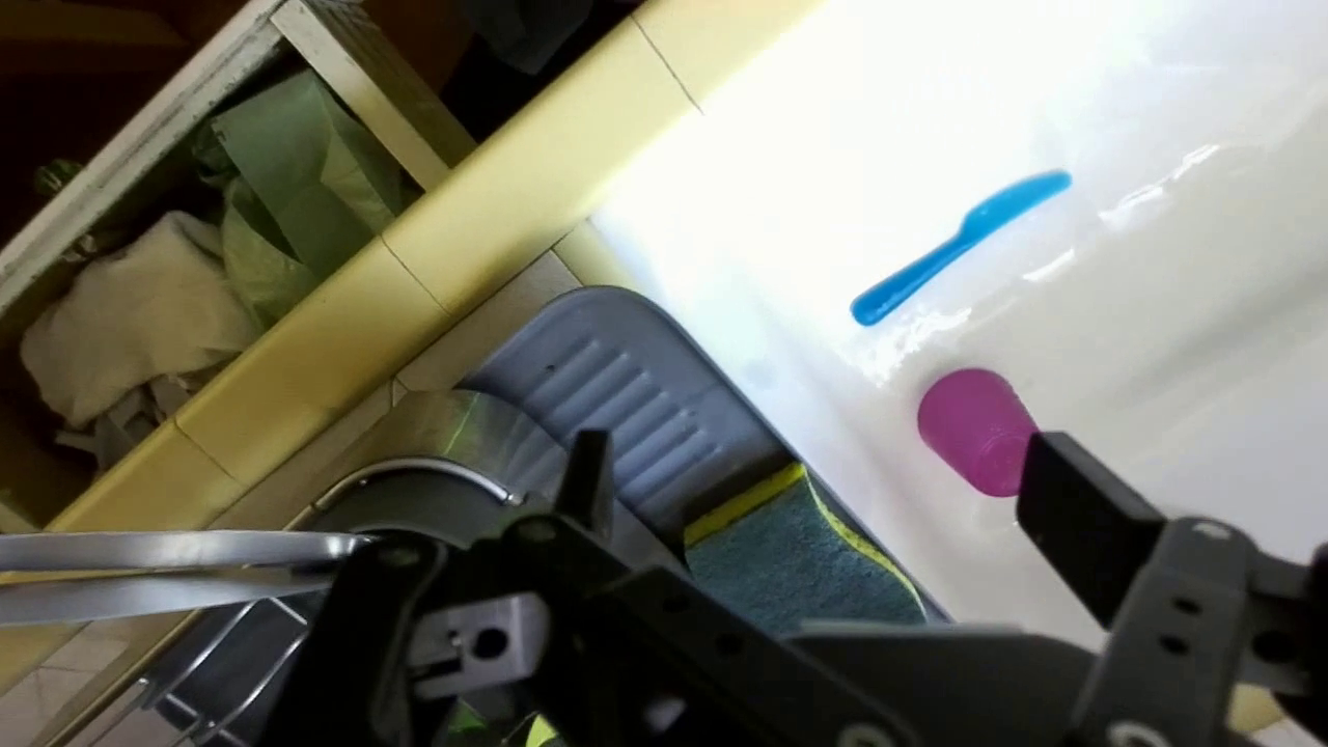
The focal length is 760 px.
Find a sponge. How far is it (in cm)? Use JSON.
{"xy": [794, 565], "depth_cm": 35.8}
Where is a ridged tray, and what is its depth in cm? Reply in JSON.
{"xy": [612, 395], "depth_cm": 35.0}
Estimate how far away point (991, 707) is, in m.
0.08
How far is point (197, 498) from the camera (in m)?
0.41
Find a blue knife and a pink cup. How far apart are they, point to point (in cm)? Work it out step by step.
Blue knife: pixel (960, 246), depth ≈ 54.5 cm
Pink cup: pixel (975, 425), depth ≈ 52.8 cm
Difference across the image ≈ 12.8 cm
Depth difference = 54.5 - 52.8 = 1.7 cm
Straight-line distance = sqrt(difference across the image^2 + depth difference^2) = sqrt(12.8^2 + 1.7^2) = 12.9 cm
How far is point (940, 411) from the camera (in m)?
0.57
